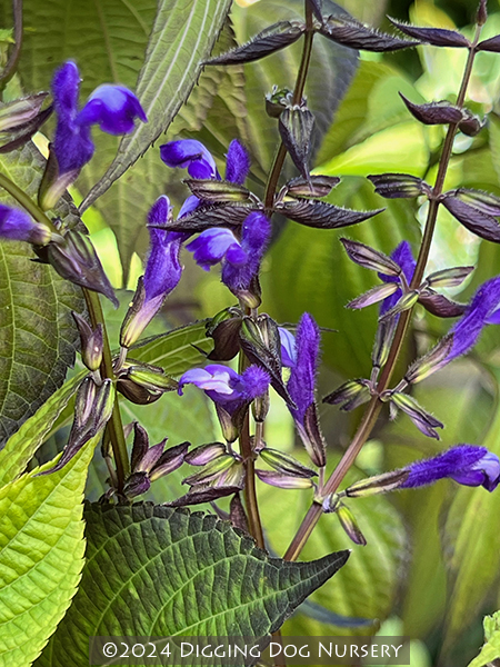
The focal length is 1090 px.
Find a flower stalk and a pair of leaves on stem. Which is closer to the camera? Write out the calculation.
Flower stalk: at (399, 332), depth ≈ 24.1 cm
Pair of leaves on stem: at (243, 203), depth ≈ 21.2 cm
Compare the depths: 21.2 < 24.1
Answer: pair of leaves on stem
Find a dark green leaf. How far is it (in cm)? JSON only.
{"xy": [177, 574], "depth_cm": 21.6}
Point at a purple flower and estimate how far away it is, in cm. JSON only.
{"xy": [307, 388], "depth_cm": 23.5}
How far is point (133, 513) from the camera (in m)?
0.22
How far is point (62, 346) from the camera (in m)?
0.23
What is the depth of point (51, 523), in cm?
20.2
